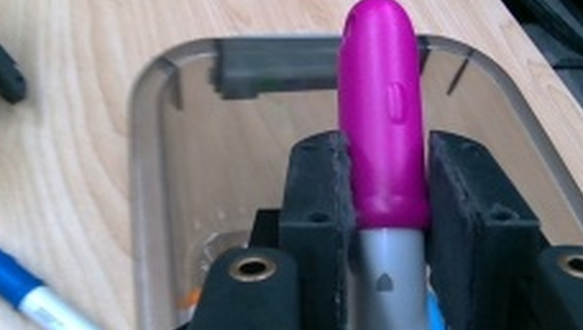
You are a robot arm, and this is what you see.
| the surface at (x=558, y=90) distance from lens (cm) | 43.8 |
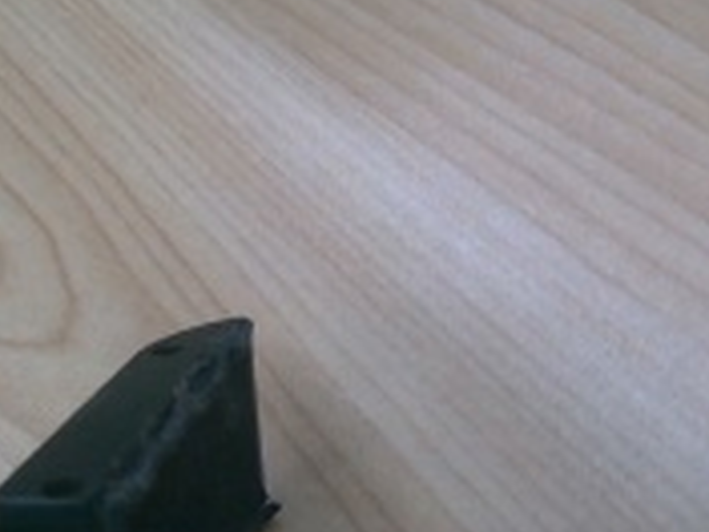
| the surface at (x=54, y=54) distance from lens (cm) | 14.9 |
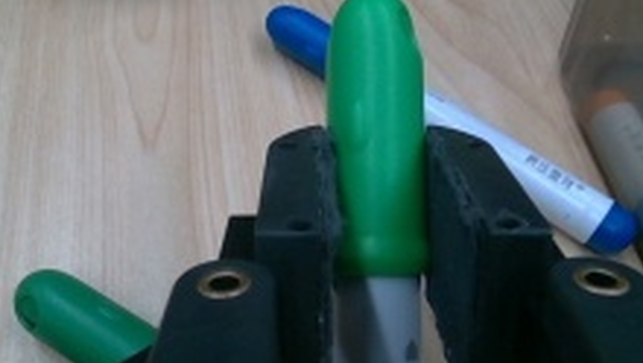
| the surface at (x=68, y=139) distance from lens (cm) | 19.7 |
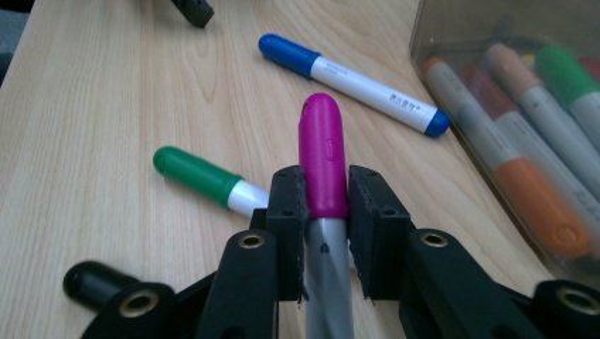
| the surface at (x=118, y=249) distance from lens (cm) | 13.6 |
